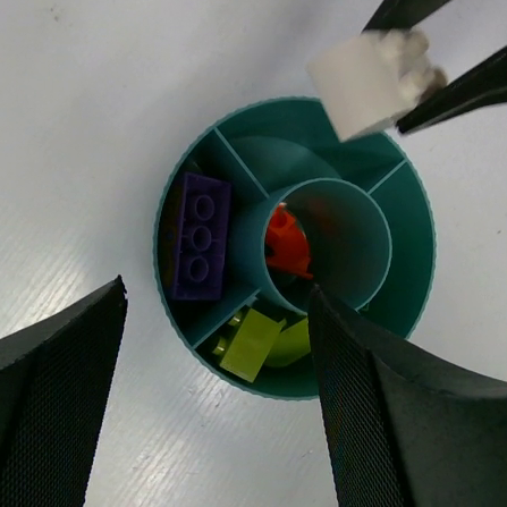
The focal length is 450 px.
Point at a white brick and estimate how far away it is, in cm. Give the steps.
Location: (375, 82)
Opposite edges: (356, 35), (398, 119)
Size in pixels = sqrt((398 - 356)^2 + (119 - 35)^2) = 94 px
Real size: about 3.3 cm
Depth = focal length * real size / size in pixels = 450 * 3.3 / 94 = 15.8 cm
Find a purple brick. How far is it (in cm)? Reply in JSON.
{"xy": [201, 236], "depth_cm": 23.4}
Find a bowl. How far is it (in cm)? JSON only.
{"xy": [403, 178], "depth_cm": 24.1}
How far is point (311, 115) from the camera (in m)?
0.236
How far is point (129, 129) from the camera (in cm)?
29.0
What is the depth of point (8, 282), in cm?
27.1
